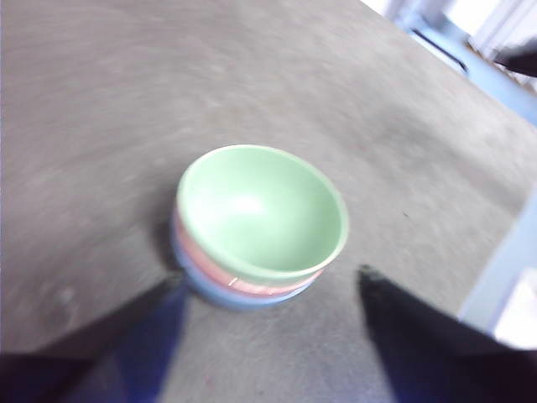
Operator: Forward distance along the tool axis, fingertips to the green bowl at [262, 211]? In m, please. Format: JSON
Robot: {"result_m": 0.280}
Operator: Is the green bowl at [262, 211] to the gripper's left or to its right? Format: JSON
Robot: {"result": "left"}
